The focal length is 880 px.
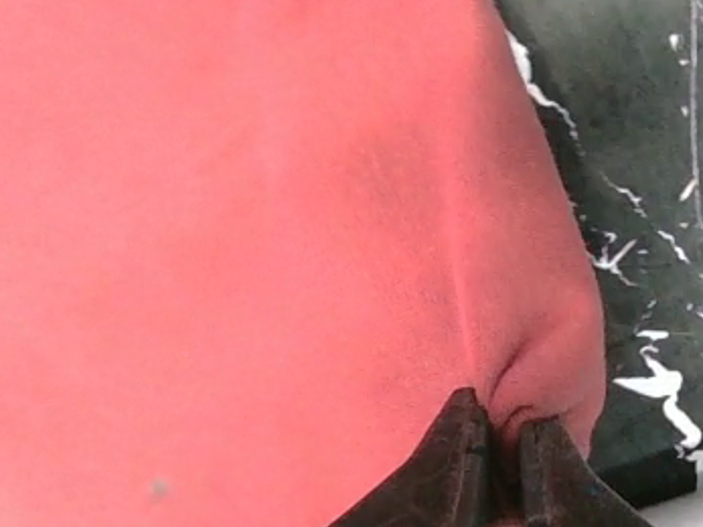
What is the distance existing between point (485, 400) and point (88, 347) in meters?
0.096

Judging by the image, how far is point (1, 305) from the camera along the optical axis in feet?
0.666

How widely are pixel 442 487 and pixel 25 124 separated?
12.9cm

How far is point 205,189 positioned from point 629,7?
3.48 inches

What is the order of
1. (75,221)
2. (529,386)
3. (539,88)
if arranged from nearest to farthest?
(529,386) → (539,88) → (75,221)

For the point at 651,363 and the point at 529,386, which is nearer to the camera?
the point at 529,386

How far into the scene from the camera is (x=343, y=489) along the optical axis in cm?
18.7

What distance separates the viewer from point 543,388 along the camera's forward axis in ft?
0.468

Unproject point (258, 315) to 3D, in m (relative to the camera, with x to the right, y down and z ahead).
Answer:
(-0.018, 0.011, 0.184)

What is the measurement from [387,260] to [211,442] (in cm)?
6.0

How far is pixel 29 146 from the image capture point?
0.629 ft

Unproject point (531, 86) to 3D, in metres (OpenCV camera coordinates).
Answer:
(0.035, -0.035, 0.170)

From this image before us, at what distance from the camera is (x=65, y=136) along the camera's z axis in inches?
7.42

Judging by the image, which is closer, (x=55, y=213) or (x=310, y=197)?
(x=310, y=197)

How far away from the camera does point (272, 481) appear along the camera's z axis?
0.634ft

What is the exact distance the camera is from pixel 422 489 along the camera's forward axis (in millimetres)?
100

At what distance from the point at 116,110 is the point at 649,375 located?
0.390 feet

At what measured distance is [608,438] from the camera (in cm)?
18.1

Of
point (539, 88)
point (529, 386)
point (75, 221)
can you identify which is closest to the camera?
point (529, 386)

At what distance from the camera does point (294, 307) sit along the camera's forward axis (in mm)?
180

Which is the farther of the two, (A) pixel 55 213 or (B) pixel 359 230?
(A) pixel 55 213

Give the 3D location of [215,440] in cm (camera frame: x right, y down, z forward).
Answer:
(-2.8, 3.8, 19.5)

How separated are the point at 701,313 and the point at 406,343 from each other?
0.197ft
